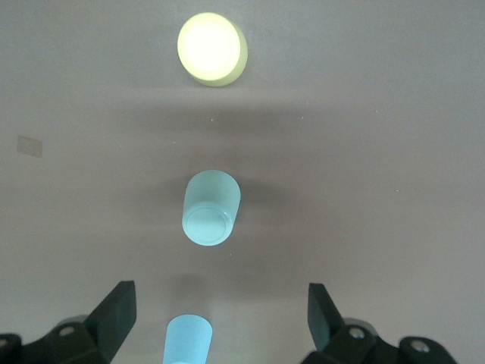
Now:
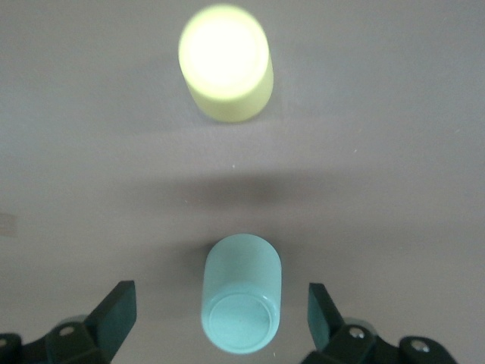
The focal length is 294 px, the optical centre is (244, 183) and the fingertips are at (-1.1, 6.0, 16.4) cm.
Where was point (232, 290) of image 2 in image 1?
[203, 206]
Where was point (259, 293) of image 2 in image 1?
[221, 209]
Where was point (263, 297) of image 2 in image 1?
[223, 212]
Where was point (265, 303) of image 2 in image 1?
[224, 216]
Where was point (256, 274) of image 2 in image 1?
[221, 197]
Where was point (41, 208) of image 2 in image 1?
[62, 137]
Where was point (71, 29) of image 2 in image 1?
out of view
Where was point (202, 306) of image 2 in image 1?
[183, 214]
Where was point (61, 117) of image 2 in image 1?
[81, 68]
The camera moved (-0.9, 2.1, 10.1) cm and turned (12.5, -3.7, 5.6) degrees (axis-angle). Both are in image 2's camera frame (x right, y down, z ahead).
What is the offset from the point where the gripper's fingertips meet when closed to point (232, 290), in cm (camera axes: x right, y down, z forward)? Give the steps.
In image 1: (203, 206)
Lens distortion: small
Without the rotation = (203, 206) rotated by (-12.5, 3.7, -5.6) degrees = (227, 275)
Parallax in y = 275 − 290 = -15 px
Pixels from centre = 275 − 183 = 92 px
Depth = (focal length × move down − pixels from centre × move ahead) / parallax = (294 × 2.1 − 92 × 10.1) / (-15) = (617.4 − 929.2) / (-15) = -311.8 / (-15) = 20.8 cm
Right of the camera = (x − centre x) × depth / focal length = (232 − 244) × 20.8 / 294 = -0.8 cm
Down from the camera = (y − centre y) × depth / focal length = (290 − 183) × 20.8 / 294 = 7.6 cm
Offset = (right, down, depth) − fingertips = (-0.8, 7.6, 20.8) − (-1.1, 6.0, 16.4) = (0.3, 1.6, 4.4) cm
Would the fingertips close on that exact spot? no
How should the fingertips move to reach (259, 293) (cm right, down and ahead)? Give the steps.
In image 1: (221, 209)
Lens distortion: small
Without the rotation = (221, 209) rotated by (-12.5, 3.7, -5.6) degrees = (245, 277)
Parallax in y = 277 − 293 = -16 px
Pixels from centre = 277 − 183 = 94 px
Depth = (focal length × move down − pixels from centre × move ahead) / parallax = (294 × 2.1 − 94 × 10.1) / (-16) = (617.4 − 949.4) / (-16) = -332 / (-16) = 20.8 cm
Right of the camera = (x − centre x) × depth / focal length = (259 − 244) × 20.8 / 294 = 1.1 cm
Down from the camera = (y − centre y) × depth / focal length = (293 − 183) × 20.8 / 294 = 7.8 cm
Offset = (right, down, depth) − fingertips = (1.1, 7.8, 20.8) − (-1.1, 6.0, 16.4) = (2.2, 1.8, 4.4) cm
Would the fingertips close on that exact spot? no
